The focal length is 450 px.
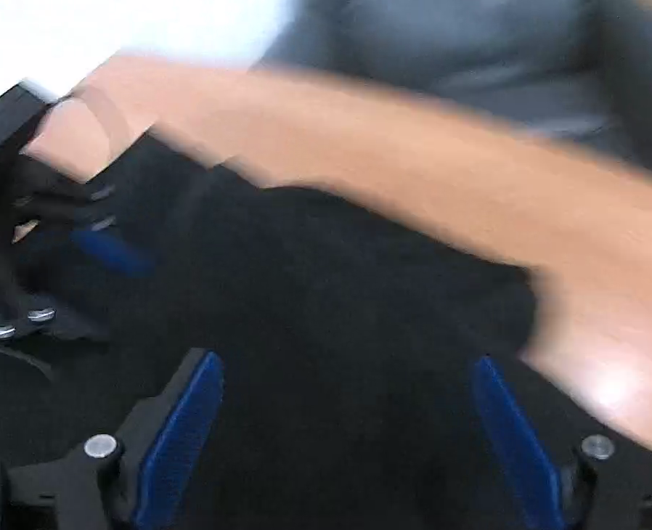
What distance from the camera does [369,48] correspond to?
2.374 ft

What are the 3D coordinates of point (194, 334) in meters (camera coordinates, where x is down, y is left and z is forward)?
(0.043, 0.080, 0.261)

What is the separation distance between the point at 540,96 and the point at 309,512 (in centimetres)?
76.2

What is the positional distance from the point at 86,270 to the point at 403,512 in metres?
0.286

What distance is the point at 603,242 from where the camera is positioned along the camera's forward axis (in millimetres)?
214

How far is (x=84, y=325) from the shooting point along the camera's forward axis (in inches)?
10.56

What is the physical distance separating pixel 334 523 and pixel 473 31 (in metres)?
0.760

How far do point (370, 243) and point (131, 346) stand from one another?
16.7 centimetres

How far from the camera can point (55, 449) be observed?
0.228 m

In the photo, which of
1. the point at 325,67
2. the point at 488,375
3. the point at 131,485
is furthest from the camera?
the point at 325,67

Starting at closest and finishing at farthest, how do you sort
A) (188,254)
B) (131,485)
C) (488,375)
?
(131,485)
(488,375)
(188,254)

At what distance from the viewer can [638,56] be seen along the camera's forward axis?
46.2 centimetres

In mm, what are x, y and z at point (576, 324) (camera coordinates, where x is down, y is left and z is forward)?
(32, -124, 196)

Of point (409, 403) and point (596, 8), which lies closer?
point (409, 403)

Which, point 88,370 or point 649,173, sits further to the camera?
point 649,173

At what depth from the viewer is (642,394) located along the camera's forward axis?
0.541 feet

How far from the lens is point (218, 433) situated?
216 mm

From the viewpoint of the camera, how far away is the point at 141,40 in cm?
71.0

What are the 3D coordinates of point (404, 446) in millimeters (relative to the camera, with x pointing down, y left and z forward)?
(82, -34, 188)

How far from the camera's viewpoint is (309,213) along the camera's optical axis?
0.959 ft

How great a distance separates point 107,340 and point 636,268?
0.327 m

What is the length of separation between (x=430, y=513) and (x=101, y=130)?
0.539 metres

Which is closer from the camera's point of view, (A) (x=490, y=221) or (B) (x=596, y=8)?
(A) (x=490, y=221)
